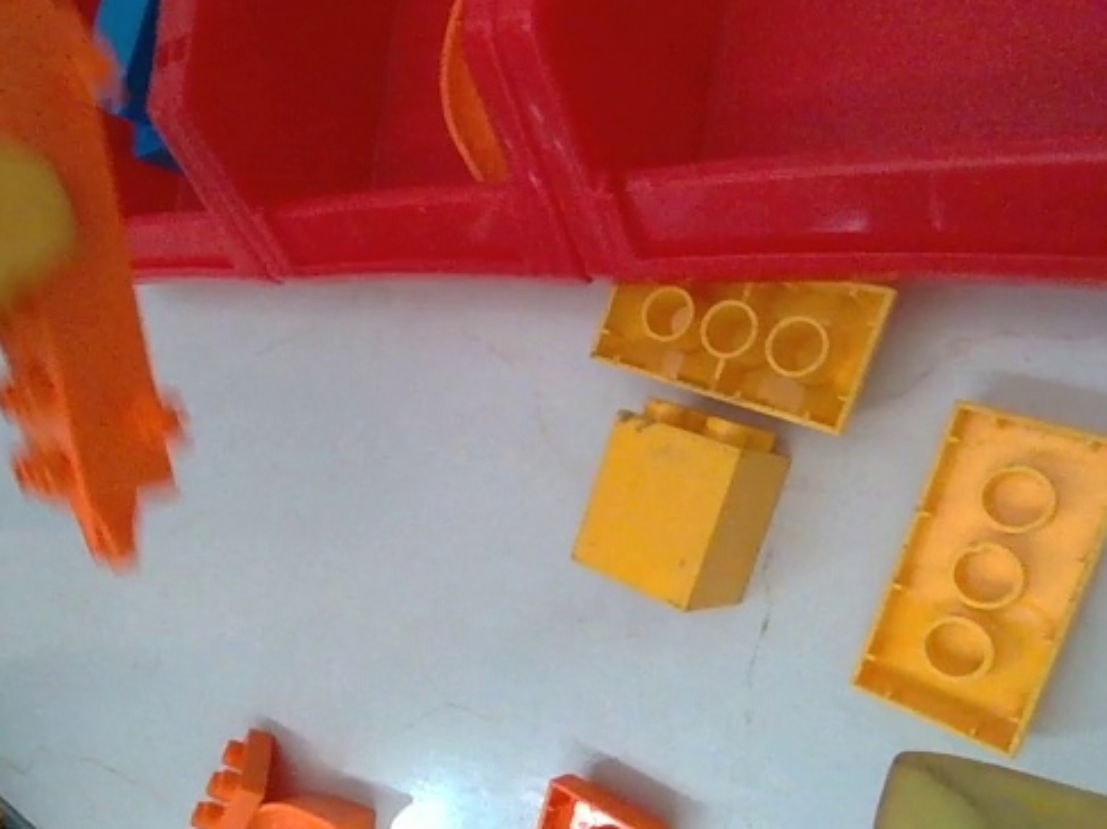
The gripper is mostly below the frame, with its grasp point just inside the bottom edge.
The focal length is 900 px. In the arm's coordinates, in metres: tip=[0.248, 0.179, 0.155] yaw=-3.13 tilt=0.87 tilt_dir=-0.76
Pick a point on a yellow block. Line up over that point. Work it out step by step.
Yellow block: at (689, 483)
Where the gripper would land: (842, 669)
Error right in the image ~ -0.022 m
Error up in the image ~ 0.041 m
Image right, in the arm's axes = (cos(yaw), sin(yaw)) = (cos(-3.13), sin(-3.13)) = (-1.000, -0.012)
Image up, in the arm's axes = (-sin(yaw), cos(yaw)) = (0.012, -1.000)
Move = error right * image right + error up * image up = -0.022 * (-1.000, -0.012) + 0.041 * (0.012, -1.000) = (0.022, -0.041) m
Goal = tip + move = (0.248, 0.179) + (0.022, -0.041) = (0.270, 0.138) m
Length of the move = sqrt(0.022**2 + (-0.041)**2) = 0.047 m
Already lined up (within 0.02 m)? 0.047 >= 0.02, so no
